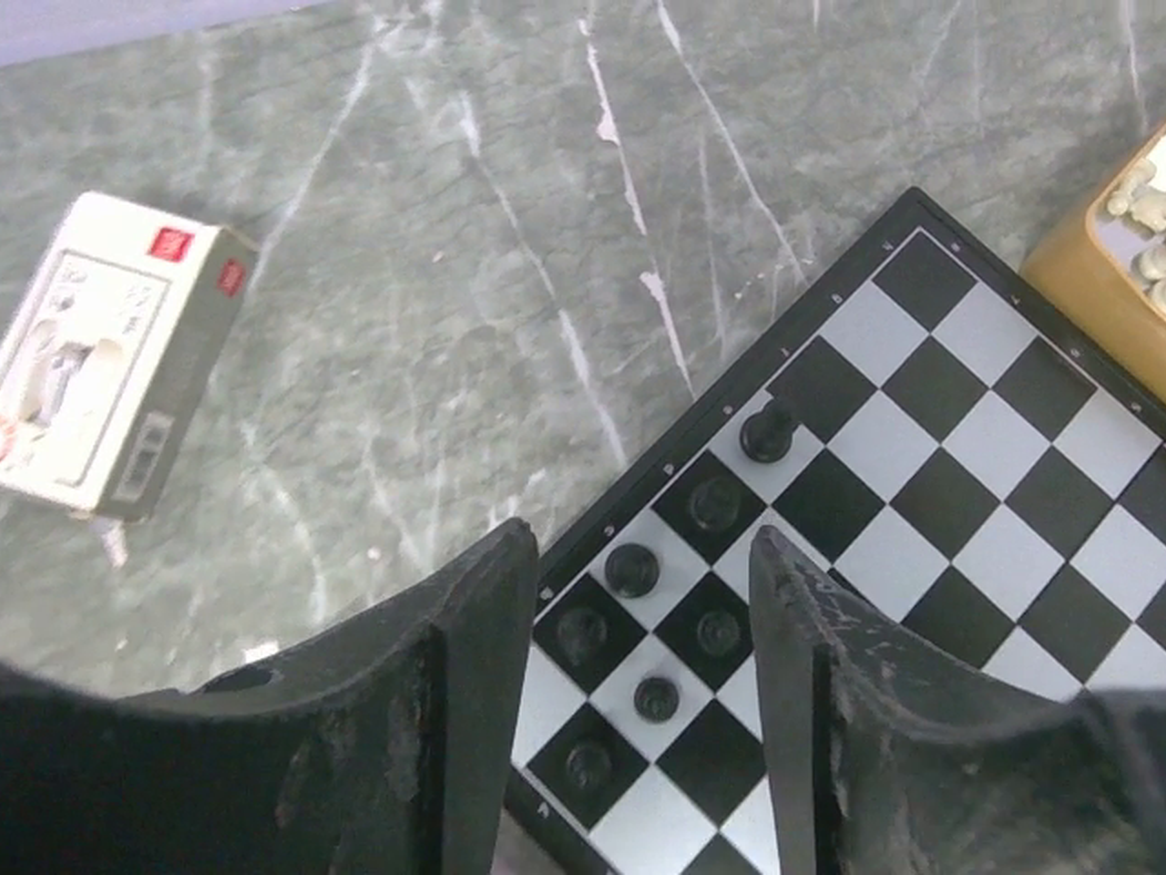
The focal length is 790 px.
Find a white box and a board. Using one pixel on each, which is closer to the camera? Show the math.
White box: at (66, 438), depth ~ 26.7 cm
Board: at (1001, 493), depth ~ 29.9 cm
Comparison: 26.7 < 29.9
Closer to the camera: white box
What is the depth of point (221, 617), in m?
0.291
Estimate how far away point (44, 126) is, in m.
0.327
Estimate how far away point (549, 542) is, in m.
0.300
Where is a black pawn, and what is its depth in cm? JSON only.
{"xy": [769, 427], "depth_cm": 28.2}
